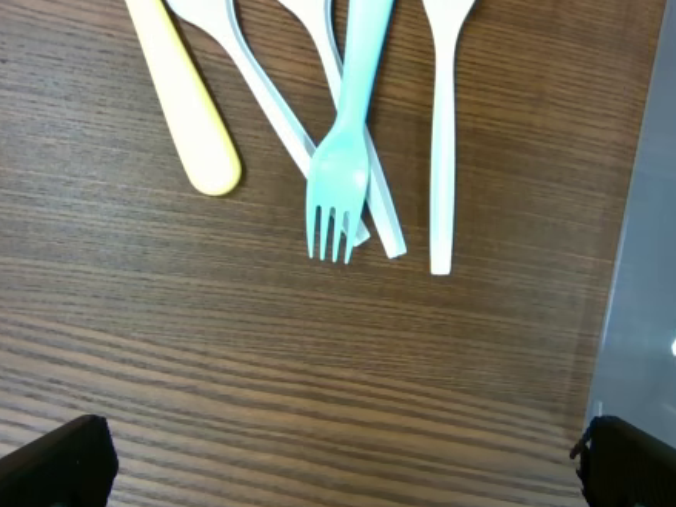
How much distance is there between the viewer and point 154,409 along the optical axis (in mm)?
213

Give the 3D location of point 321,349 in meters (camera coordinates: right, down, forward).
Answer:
(-0.007, 0.042, 0.217)

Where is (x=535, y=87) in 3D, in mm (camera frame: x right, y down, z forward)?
(90, -75, 225)

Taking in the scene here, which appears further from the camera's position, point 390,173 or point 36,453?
point 390,173

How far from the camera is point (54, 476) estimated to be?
78 millimetres

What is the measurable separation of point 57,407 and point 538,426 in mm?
210

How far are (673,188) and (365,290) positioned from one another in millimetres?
153

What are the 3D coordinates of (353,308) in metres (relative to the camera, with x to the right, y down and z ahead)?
(0.007, 0.024, 0.218)

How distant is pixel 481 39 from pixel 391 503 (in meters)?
0.211

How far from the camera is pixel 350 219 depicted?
213 millimetres

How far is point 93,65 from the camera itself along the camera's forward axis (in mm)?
211

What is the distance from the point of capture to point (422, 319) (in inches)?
8.69

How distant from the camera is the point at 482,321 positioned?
22.2cm

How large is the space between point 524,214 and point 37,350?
0.713ft

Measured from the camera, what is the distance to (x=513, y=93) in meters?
0.224

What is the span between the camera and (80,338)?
210 mm

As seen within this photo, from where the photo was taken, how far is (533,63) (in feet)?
0.737

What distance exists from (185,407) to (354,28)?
176 mm

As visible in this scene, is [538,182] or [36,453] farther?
[538,182]

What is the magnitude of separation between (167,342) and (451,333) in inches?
4.86
